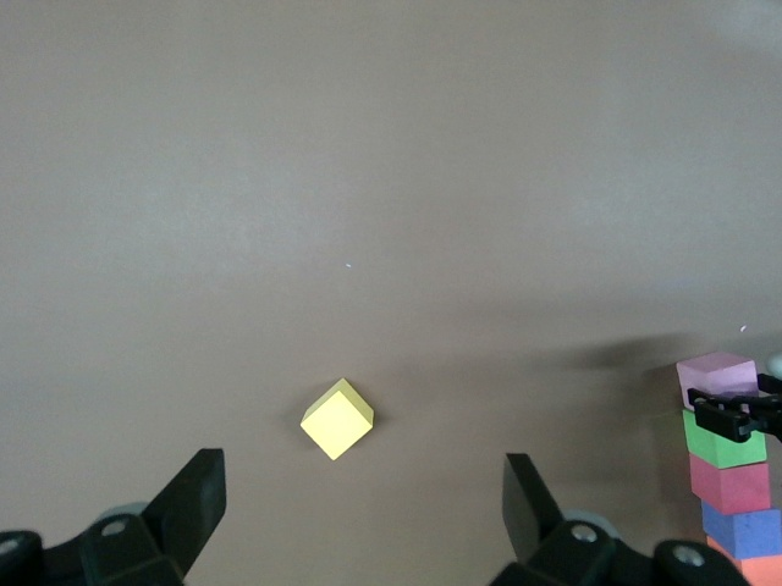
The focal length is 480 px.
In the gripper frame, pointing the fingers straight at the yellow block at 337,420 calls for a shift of 5.8 cm to the left and 11.7 cm down.
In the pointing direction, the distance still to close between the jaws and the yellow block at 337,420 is 38.7 cm.
